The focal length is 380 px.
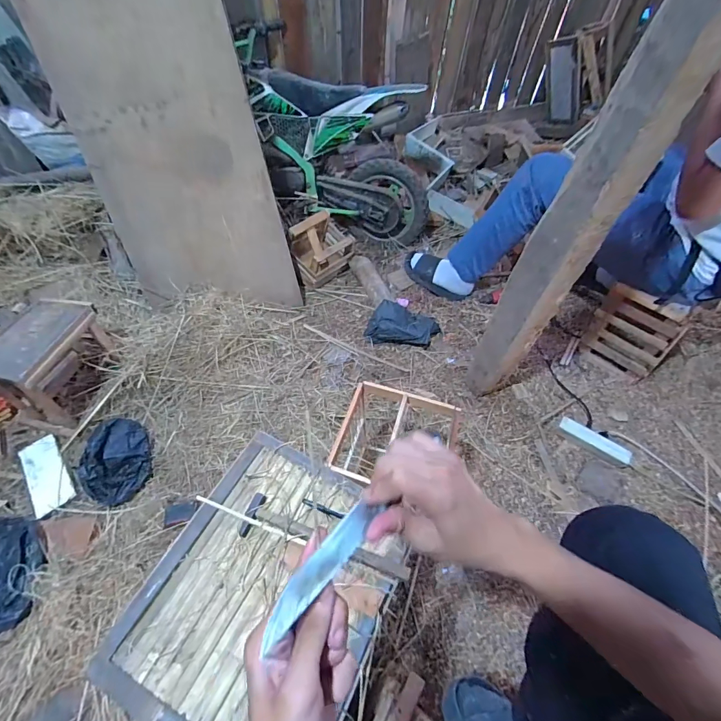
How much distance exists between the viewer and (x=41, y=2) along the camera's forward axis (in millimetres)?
923

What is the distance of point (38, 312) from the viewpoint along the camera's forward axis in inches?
41.64

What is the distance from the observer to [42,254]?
4.631 feet

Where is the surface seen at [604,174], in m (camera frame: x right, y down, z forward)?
(0.367, -0.279, 0.569)

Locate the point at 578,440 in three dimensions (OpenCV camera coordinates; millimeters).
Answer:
(583, 214, 1014)

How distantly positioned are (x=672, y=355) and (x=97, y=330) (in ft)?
5.77

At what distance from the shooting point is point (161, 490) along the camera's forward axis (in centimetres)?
103.2

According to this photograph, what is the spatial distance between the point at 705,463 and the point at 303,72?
2.09 m

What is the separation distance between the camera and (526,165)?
3.575 feet

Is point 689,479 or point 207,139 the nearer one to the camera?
point 689,479

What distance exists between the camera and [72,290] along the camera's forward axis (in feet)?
4.30

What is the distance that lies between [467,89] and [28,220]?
217.0cm

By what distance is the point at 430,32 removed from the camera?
1.80 metres

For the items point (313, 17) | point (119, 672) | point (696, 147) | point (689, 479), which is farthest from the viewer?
point (313, 17)

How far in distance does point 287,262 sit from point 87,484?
890 mm

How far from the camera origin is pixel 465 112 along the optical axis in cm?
219.3

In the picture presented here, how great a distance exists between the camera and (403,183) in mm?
1544

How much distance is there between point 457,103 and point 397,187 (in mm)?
1035

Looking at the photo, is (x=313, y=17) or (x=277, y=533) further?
(x=313, y=17)

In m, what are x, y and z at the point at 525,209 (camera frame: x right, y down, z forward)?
(0.482, -0.440, 1.110)

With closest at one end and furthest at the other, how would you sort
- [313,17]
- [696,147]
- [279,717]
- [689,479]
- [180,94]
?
[279,717], [696,147], [689,479], [180,94], [313,17]

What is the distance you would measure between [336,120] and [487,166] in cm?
100.5

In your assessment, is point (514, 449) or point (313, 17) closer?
point (514, 449)
